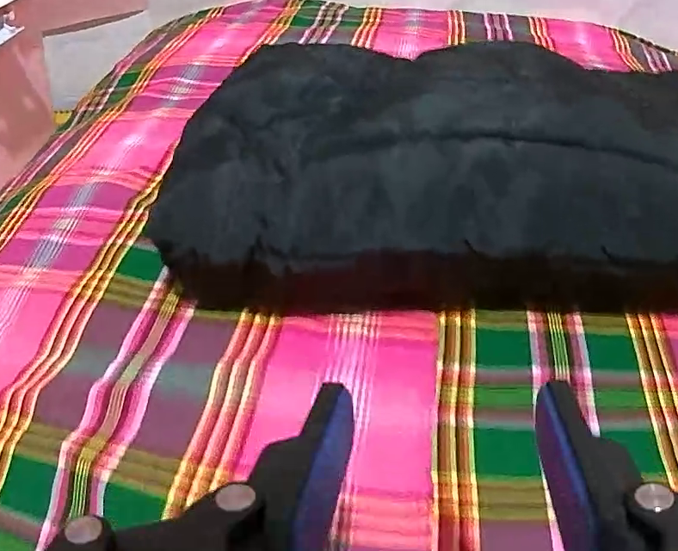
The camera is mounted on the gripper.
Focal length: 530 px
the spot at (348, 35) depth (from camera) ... 70.9 cm
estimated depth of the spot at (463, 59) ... 41.0 cm
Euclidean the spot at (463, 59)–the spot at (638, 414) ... 31.1 cm
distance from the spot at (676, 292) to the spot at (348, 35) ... 58.1 cm
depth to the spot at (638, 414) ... 27.4 cm
